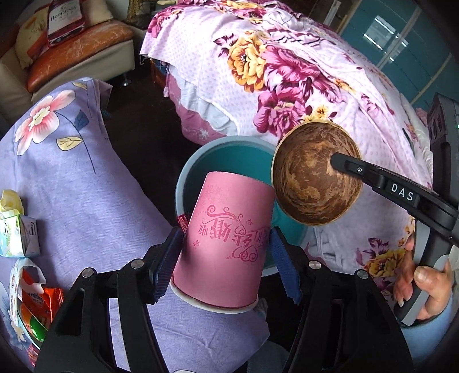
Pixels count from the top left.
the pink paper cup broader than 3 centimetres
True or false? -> true
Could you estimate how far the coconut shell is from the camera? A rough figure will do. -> 17 centimetres
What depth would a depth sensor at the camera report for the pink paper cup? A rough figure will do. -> 10 centimetres
